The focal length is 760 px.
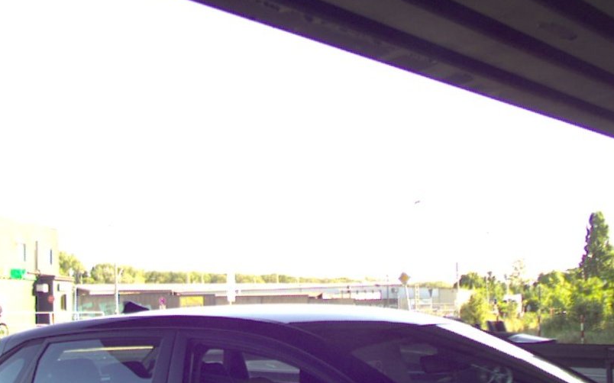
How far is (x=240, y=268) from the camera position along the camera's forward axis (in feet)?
78.7

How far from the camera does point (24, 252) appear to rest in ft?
169

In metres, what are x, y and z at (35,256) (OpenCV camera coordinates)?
(-19.47, 4.52, 52.53)

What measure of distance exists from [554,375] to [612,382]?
0.63 feet

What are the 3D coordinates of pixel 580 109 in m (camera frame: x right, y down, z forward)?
(5.09, -1.41, 15.43)

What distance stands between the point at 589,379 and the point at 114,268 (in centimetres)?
7674

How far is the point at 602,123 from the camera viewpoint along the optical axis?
1649cm

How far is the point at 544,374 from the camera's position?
2.80 m

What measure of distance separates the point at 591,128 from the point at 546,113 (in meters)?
1.92

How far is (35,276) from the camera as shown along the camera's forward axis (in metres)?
52.2

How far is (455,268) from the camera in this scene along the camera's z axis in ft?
127

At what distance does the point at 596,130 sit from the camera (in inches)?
669

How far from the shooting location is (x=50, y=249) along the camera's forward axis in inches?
2155

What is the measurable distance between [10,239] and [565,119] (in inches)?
1653

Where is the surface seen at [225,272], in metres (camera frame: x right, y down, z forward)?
(-2.51, 2.44, 22.89)

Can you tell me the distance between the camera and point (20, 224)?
167ft
